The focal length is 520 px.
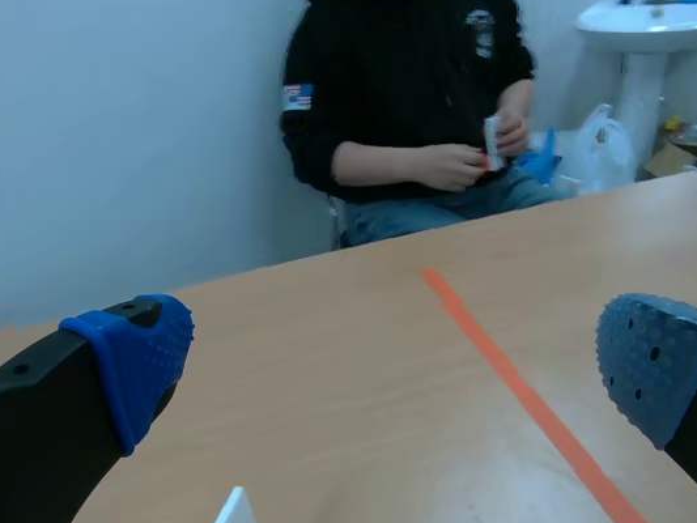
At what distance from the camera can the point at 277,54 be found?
3.277 ft

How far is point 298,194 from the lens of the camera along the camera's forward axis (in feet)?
3.785

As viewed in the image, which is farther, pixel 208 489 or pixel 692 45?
pixel 692 45

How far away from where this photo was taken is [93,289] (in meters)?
0.930

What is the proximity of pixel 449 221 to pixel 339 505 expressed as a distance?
2.324 feet

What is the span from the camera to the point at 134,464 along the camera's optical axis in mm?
414

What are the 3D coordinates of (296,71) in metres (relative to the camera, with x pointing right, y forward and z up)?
(-0.098, 0.981, 0.355)

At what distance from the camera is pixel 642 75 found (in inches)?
85.05

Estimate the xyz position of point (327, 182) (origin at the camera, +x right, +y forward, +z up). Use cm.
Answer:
(-4.2, 105.0, 15.8)

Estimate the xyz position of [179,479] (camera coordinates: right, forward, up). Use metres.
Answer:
(-0.134, 0.397, -0.173)

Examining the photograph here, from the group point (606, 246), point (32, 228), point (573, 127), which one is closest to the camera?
point (606, 246)

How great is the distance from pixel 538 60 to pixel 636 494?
249.0cm

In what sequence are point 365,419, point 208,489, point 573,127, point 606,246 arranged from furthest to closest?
point 573,127 → point 606,246 → point 365,419 → point 208,489

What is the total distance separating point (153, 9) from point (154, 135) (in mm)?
197

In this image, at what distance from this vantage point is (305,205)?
117.6 cm

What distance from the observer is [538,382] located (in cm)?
44.8

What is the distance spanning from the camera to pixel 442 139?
0.994 meters

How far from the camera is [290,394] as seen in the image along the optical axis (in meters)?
0.466

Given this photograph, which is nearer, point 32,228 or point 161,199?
point 32,228

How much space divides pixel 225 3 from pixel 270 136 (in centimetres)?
25.0

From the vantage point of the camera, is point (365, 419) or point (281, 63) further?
point (281, 63)

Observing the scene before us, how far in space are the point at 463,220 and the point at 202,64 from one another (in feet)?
1.847

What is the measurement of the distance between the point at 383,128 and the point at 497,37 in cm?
30.0
